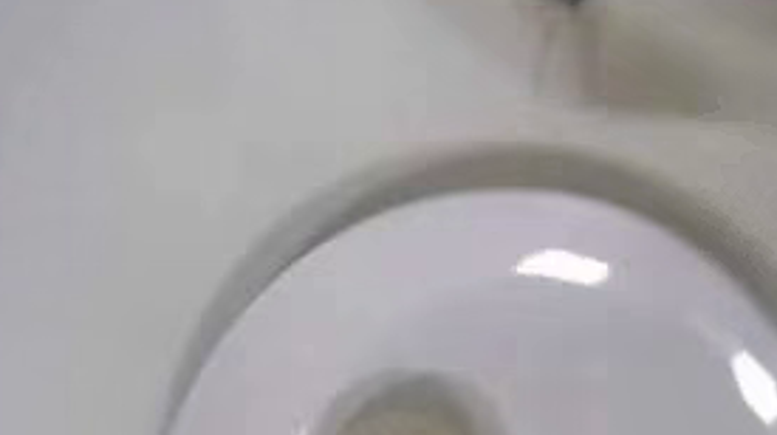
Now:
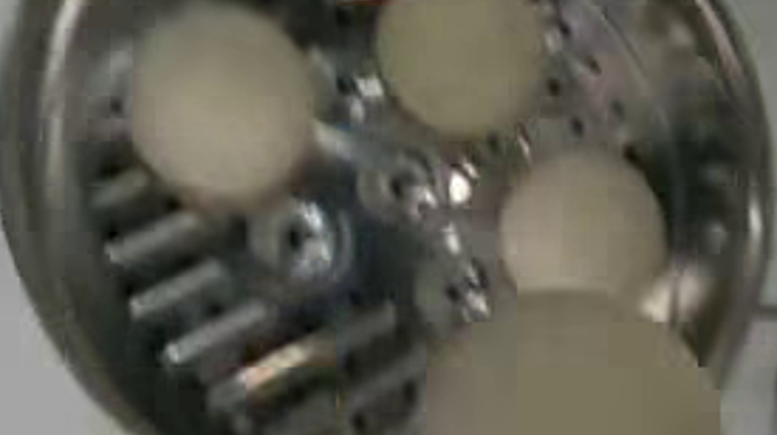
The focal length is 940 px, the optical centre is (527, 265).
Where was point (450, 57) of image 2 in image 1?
out of view
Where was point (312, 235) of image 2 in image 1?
out of view
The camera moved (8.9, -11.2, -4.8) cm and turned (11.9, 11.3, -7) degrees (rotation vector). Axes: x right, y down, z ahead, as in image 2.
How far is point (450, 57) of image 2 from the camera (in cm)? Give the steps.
Same point in image 1: out of view, so can't triangulate
Depth by eye ~ 40.0 cm
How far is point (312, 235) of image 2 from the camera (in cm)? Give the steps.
Same point in image 1: out of view, so can't triangulate
Depth by eye ~ 40.1 cm
